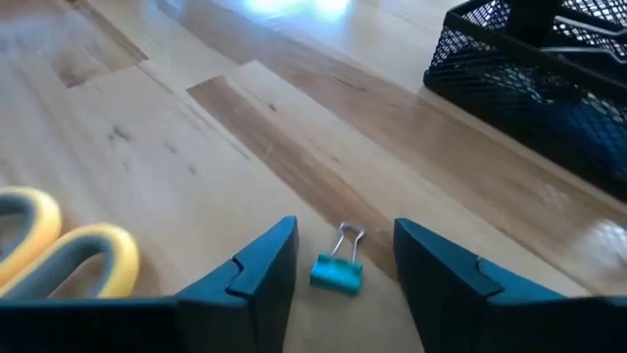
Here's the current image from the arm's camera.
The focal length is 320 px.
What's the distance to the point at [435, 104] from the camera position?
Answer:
About 14.5 centimeters.
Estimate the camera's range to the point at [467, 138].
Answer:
About 12.9 centimeters.
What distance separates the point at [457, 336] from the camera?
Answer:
About 6.8 centimeters.
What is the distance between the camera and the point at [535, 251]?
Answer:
About 9.3 centimeters.
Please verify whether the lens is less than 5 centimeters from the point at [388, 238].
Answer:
No.
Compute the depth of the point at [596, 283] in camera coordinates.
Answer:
About 9.0 centimeters.
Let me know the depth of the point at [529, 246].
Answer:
About 9.4 centimeters.
